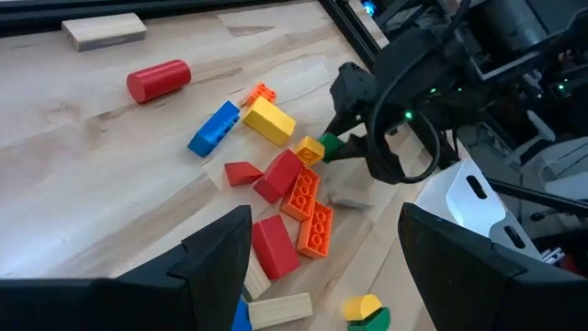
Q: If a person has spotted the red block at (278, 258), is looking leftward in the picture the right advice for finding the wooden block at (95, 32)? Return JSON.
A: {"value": "yes"}
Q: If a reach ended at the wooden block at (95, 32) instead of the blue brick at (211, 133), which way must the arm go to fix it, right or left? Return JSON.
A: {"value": "right"}
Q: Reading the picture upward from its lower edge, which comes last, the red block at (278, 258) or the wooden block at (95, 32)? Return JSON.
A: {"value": "the wooden block"}
